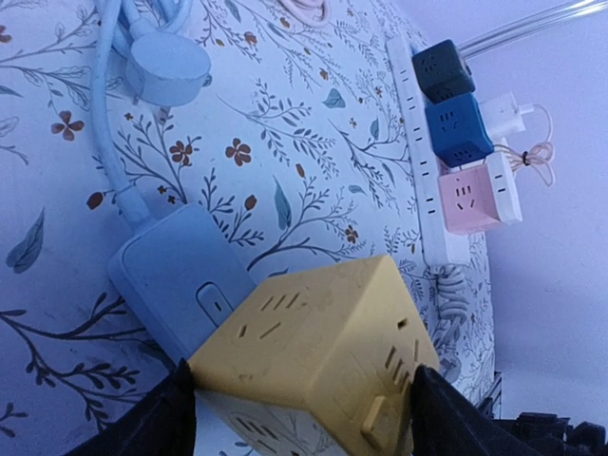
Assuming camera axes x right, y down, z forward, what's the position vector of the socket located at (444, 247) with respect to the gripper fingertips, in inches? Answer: 5.6, -1.1, 8.2
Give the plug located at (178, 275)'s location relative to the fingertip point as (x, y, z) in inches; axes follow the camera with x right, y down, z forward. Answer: -1.8, -1.3, 0.7
